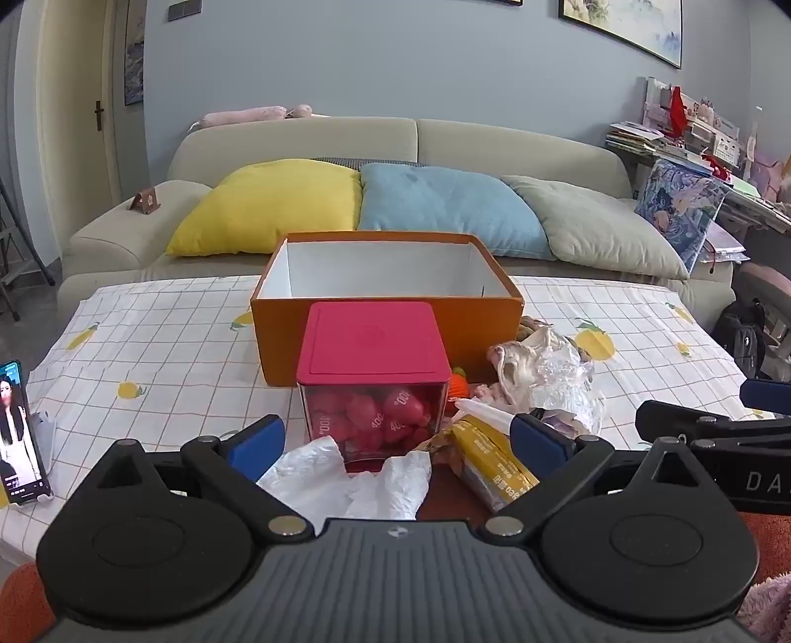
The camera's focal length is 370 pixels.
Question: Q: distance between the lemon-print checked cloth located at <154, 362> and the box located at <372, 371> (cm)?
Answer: Around 35.0 centimeters.

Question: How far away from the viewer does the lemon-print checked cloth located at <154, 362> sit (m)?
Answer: 0.428 meters, roughly.

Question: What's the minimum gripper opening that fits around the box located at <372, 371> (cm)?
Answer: Looks like 11.1 centimeters.

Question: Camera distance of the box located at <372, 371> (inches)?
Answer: I'd estimate 10.8 inches.

